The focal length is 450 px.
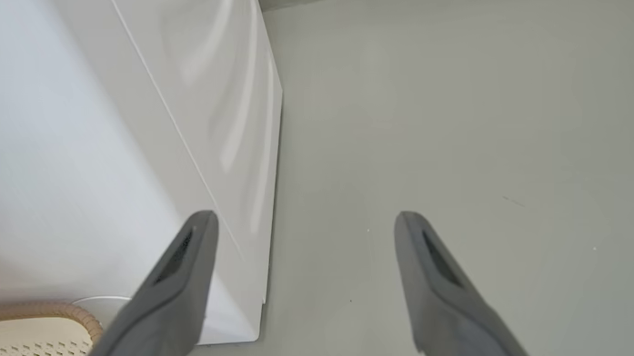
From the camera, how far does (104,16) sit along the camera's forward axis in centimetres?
21.8

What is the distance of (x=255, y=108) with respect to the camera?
517mm

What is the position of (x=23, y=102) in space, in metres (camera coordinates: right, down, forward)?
(-0.146, -0.038, 0.211)

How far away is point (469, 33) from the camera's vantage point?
747 mm

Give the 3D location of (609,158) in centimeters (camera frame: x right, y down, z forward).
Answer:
(32.6, -2.2, 51.2)

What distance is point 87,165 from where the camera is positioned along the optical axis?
243 millimetres

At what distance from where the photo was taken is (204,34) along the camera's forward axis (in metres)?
0.368

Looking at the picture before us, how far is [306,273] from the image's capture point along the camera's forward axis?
1.565 ft

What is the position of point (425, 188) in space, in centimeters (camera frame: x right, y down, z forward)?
(12.5, 1.3, 53.1)

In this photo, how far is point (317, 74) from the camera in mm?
753

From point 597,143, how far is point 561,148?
0.038 m

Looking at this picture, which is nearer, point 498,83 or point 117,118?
point 117,118

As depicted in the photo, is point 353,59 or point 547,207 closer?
point 547,207

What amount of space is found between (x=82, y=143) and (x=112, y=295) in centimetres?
16.3

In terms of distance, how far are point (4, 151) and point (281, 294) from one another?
0.985 ft

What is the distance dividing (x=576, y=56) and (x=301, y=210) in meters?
0.452

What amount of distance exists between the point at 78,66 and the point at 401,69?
1.900ft

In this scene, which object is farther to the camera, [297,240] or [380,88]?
[380,88]

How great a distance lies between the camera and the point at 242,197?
41.4cm

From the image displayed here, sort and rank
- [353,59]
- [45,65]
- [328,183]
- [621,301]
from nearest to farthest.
[45,65] → [621,301] → [328,183] → [353,59]

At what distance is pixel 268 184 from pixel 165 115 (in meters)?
0.266

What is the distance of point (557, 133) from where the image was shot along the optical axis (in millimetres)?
554

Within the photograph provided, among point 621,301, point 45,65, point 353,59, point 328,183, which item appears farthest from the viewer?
point 353,59
